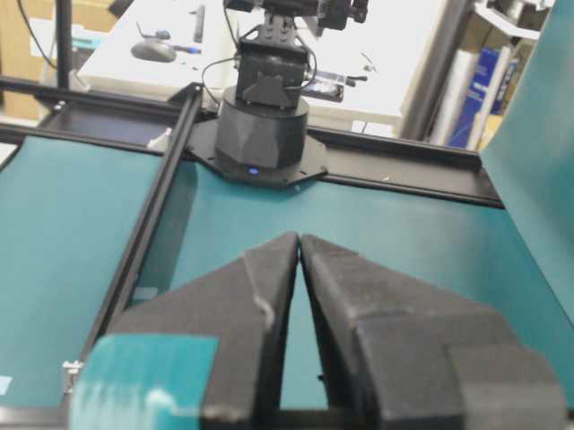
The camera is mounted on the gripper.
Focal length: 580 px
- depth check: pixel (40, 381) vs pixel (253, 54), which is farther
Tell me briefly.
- Farther: pixel (253, 54)
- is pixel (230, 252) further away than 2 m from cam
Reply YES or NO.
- NO
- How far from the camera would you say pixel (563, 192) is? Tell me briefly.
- The depth is 0.753 m.
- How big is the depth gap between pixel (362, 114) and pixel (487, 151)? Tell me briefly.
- The gap is 0.334 m.
